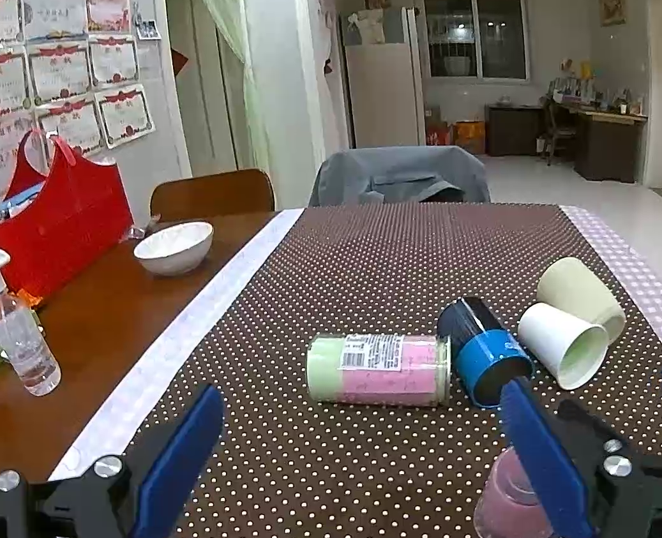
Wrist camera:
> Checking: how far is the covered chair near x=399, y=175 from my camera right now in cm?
110.7 cm, roughly.
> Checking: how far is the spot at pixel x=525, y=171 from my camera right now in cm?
366.7 cm, roughly.
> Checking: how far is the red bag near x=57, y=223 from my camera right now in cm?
75.3 cm, roughly.
